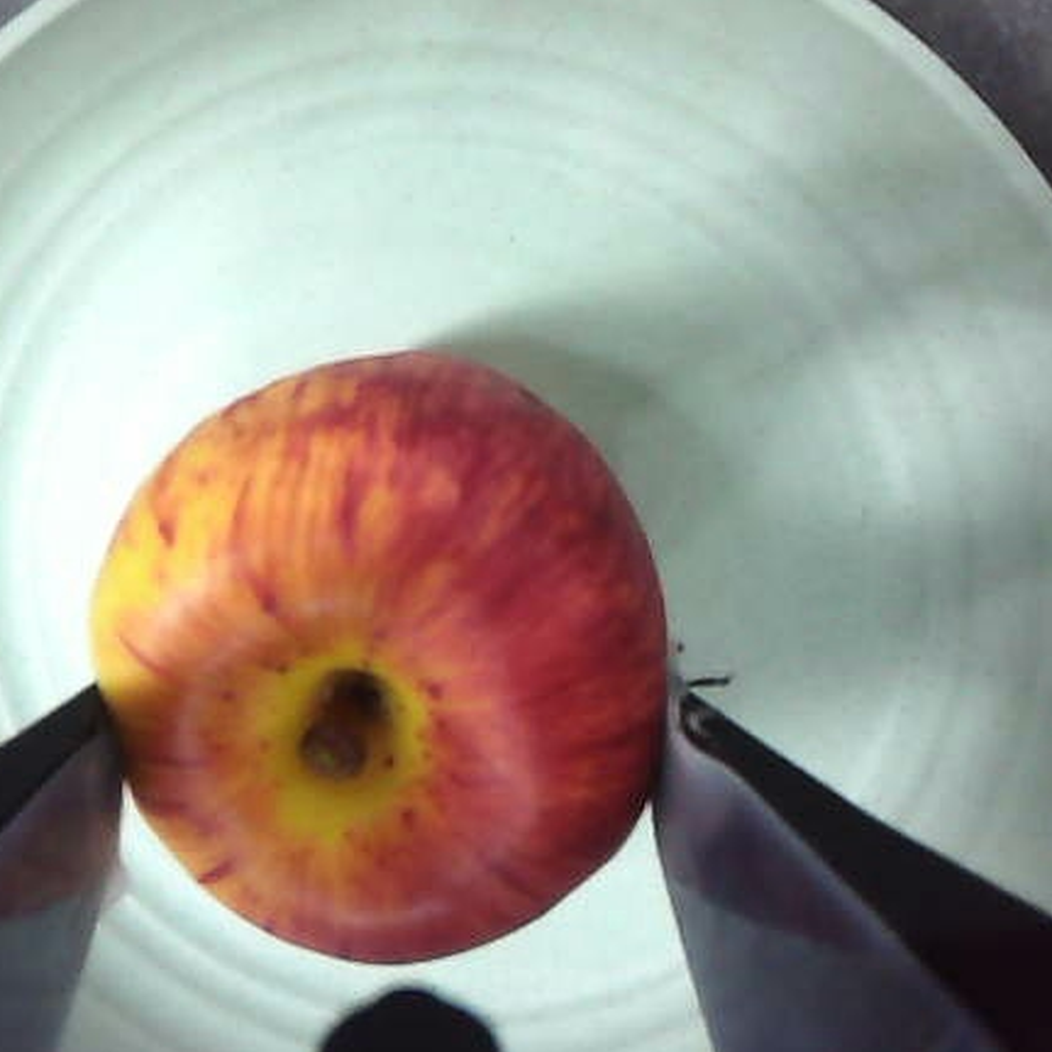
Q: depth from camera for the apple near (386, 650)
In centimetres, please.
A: 10.9 cm
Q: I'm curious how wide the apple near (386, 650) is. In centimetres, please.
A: 5.8 cm
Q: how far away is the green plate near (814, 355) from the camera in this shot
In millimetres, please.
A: 163 mm
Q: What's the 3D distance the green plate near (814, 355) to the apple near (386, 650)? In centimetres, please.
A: 9.1 cm
